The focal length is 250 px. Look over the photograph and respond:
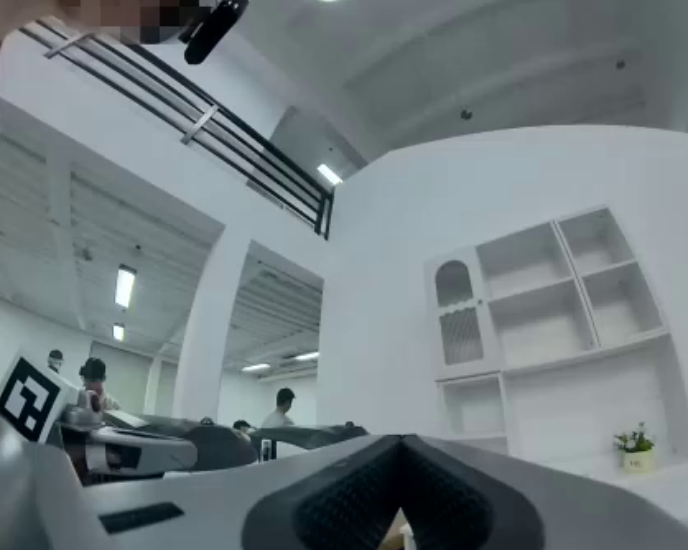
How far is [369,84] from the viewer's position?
13.939 feet

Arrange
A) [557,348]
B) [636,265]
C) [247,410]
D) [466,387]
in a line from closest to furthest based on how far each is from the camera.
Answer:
[636,265], [557,348], [466,387], [247,410]

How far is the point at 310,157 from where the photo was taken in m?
5.156

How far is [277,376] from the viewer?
21.119 ft

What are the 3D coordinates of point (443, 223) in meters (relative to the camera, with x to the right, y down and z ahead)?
(0.710, -0.398, 1.716)

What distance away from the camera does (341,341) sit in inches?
75.84

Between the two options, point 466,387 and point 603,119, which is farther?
point 603,119

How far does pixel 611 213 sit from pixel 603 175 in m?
0.567

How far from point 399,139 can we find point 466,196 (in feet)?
13.045

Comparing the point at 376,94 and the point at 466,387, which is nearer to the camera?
the point at 466,387

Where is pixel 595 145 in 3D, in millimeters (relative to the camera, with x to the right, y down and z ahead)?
(1616, -989, 1085)

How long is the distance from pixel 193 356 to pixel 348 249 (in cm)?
156.6

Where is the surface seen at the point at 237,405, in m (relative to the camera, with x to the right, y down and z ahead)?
(-3.156, 3.542, 6.443)

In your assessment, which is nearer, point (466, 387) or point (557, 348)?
point (557, 348)

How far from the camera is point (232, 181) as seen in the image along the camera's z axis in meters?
2.100

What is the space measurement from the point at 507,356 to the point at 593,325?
465 millimetres

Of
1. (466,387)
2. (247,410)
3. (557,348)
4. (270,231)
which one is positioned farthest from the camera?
(247,410)

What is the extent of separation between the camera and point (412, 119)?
4613mm

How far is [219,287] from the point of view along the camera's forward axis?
5.583 ft

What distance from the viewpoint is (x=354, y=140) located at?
4433 millimetres

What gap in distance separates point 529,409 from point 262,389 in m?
7.434

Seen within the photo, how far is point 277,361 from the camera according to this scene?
5607 mm

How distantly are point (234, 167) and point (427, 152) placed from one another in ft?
6.455
